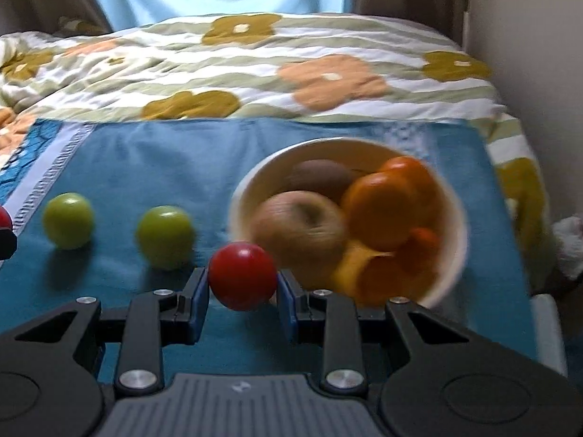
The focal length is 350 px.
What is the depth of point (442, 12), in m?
1.17
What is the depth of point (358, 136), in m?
0.41
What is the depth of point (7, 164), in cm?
45.8
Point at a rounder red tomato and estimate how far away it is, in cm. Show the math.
Pixel: (242, 276)
Opposite edges: (223, 247), (260, 303)
Size in the image = √((260 − 223)² + (303 − 247)²) = 67 px
Physical size ≈ 2.6 cm
Distance from the camera = focal length × physical size ÷ size in the image = 350 × 2.6 ÷ 67 = 13.6 cm
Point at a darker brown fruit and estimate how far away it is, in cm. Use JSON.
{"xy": [320, 177], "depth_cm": 30.6}
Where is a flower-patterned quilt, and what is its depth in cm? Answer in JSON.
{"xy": [235, 60], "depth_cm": 100.5}
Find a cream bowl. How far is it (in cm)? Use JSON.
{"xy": [454, 205], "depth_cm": 26.9}
